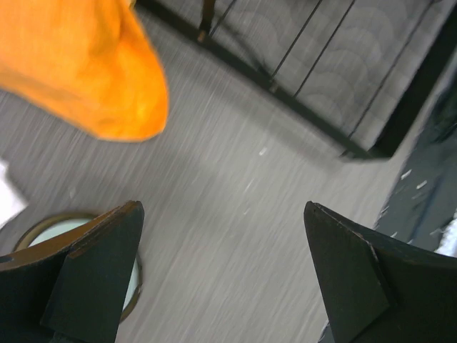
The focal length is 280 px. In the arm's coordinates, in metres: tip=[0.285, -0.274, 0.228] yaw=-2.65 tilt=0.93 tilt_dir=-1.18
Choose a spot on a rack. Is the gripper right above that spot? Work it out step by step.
Rack: at (398, 123)
Where the gripper would land: (203, 195)
Offset right in the image: about 0.236 m
Offset up in the image: about 0.088 m
Image right, in the arm's axes = (cos(yaw), sin(yaw)) = (cos(-2.65), sin(-2.65)) = (-0.882, -0.472)
Image up, in the arm's axes = (-sin(yaw), cos(yaw)) = (0.472, -0.882)
Move = offset right * image right + offset up * image up = 0.236 * (-0.882, -0.472) + 0.088 * (0.472, -0.882) = (-0.167, -0.189) m
New position = tip + move = (0.285, -0.274) + (-0.167, -0.189) = (0.118, -0.463) m
Length of the move = sqrt((-0.167)^2 + (-0.189)^2) = 0.252 m
Lined up (within 0.02 m)? 0.252 >= 0.02, so no
